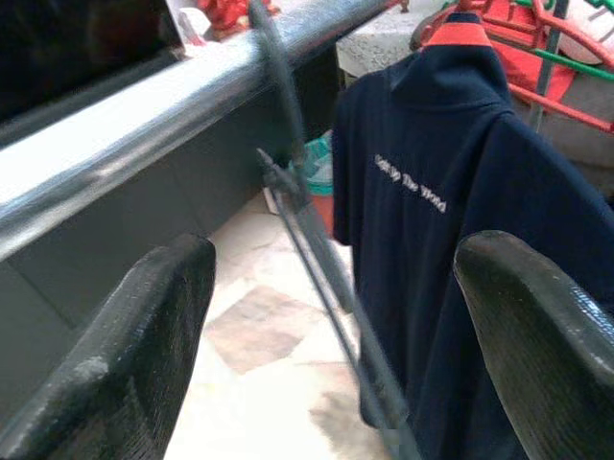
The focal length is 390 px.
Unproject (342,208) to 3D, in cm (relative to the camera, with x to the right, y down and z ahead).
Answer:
(4.4, -3.1, 58.8)

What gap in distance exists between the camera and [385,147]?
42.2cm

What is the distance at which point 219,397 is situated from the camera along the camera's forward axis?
94.9 cm

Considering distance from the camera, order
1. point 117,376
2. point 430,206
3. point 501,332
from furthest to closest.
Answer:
point 430,206 > point 501,332 > point 117,376

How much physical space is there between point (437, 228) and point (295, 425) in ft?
2.266

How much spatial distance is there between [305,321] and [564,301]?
102.5cm

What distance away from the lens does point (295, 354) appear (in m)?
0.997

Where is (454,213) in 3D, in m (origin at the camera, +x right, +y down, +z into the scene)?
(0.124, -0.014, 0.343)

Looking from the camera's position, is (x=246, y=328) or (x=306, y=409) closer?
(x=306, y=409)

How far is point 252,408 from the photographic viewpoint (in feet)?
3.008

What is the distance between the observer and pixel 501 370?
3.13 inches

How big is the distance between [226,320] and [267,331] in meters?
0.135

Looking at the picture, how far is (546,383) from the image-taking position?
0.066 meters

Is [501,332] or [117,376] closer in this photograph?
[117,376]

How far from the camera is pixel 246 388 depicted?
955 millimetres

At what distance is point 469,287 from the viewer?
9.5 centimetres

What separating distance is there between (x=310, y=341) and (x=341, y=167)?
1.992 feet

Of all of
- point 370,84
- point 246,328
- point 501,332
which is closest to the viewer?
point 501,332

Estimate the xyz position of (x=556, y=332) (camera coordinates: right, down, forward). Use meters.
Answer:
(0.040, 0.017, 0.064)

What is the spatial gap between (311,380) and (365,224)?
557mm

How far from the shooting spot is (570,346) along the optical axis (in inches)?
2.40

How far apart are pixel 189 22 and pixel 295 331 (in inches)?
35.76

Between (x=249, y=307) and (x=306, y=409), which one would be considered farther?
(x=249, y=307)
